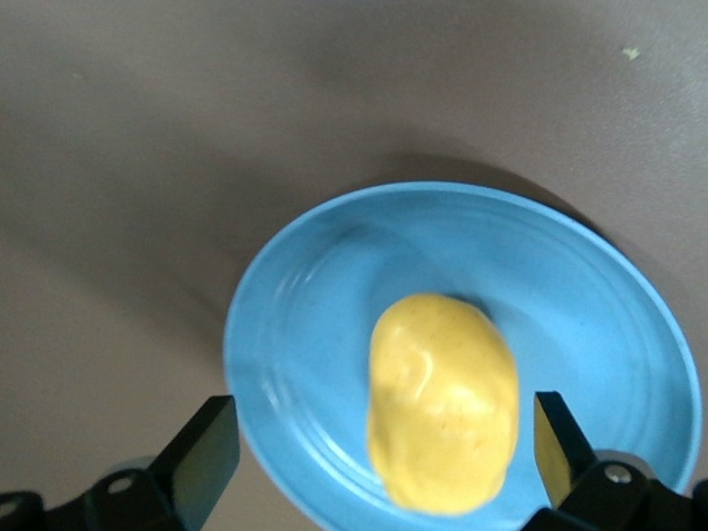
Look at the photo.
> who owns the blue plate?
Can't tell who owns it from a photo.
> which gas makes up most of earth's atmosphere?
nitrogen
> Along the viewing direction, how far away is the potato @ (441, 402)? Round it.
0.17 m
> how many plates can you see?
just one
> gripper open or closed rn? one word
Open
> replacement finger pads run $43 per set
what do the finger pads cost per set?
They cost $43 per set.
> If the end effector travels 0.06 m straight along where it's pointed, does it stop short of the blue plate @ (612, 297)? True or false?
false
